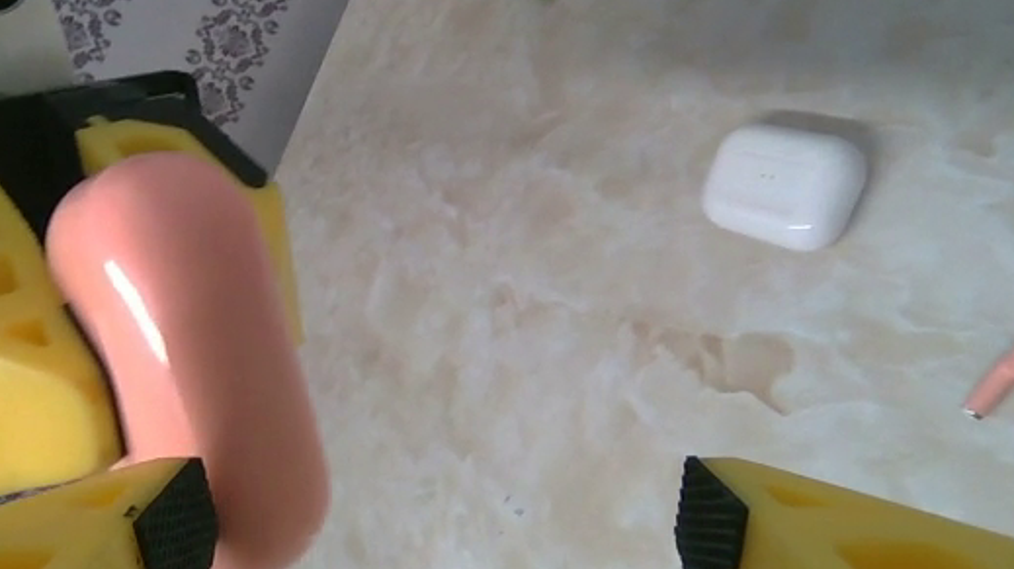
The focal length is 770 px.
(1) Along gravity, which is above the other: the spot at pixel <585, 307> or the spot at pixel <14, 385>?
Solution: the spot at pixel <14, 385>
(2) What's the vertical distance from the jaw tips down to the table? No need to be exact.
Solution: roughly 207 millimetres
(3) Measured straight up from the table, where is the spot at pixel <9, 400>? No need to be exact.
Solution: roughly 250 millimetres
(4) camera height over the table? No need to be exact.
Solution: roughly 271 millimetres
